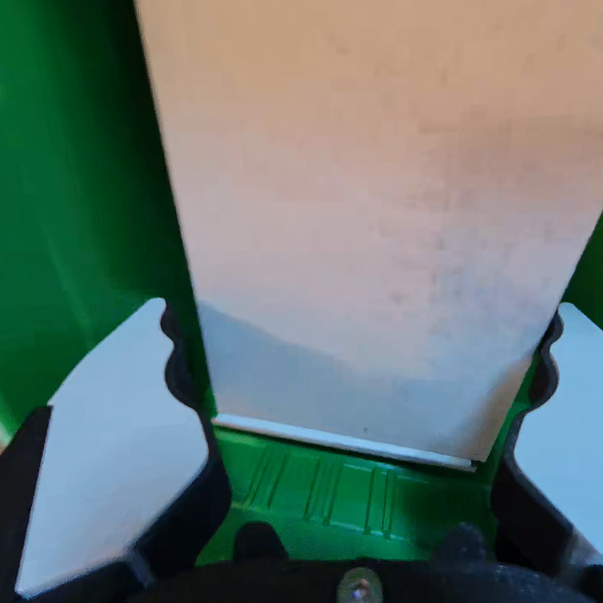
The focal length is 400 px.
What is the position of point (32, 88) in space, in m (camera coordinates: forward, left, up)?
(0.091, 0.051, 0.042)

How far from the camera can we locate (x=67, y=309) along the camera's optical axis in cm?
11.0

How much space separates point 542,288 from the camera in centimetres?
9.4

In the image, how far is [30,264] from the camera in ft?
0.324

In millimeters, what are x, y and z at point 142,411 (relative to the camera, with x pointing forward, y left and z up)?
(85, 30, -22)

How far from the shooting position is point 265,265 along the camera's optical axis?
11.3cm

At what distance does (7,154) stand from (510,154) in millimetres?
100

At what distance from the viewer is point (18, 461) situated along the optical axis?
0.078 m

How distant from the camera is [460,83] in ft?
0.248

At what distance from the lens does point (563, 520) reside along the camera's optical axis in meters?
0.055

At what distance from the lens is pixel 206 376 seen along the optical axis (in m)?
0.161

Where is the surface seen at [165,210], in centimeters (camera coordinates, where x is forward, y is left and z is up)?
(13.1, 3.9, 2.7)

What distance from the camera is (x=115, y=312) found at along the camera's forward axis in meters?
0.125
